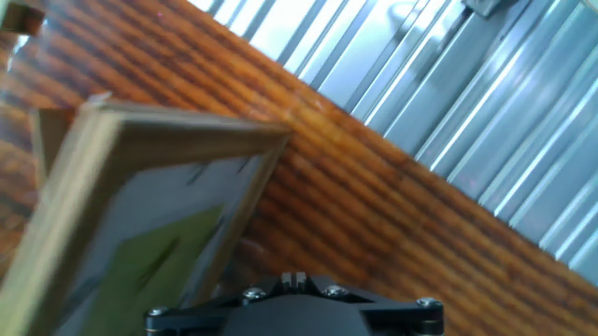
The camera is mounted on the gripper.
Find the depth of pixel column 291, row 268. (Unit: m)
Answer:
0.440 metres
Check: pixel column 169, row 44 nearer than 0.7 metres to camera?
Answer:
Yep
